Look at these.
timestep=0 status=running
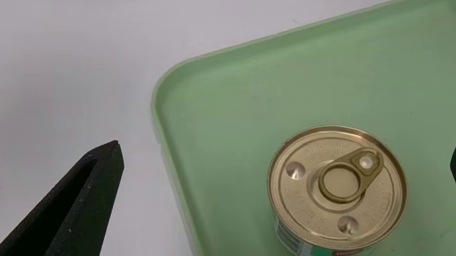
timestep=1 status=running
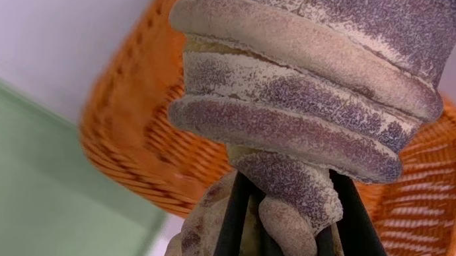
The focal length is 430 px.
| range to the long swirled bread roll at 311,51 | 3.2 inches. |
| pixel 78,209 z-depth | 12.8 inches. |
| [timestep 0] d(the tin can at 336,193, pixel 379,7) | 6.5 inches. |
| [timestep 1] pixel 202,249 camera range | 3.9 inches. |
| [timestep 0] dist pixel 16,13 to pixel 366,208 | 11.7 inches. |
